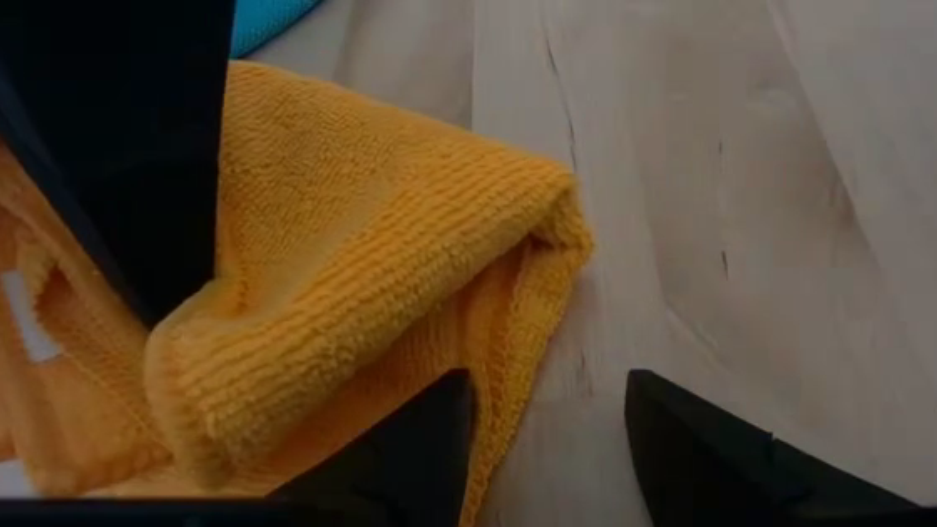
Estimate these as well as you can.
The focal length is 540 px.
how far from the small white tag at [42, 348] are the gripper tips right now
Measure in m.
approximately 0.117 metres
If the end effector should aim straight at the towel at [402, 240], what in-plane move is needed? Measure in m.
0.030 metres left, 0.032 metres up
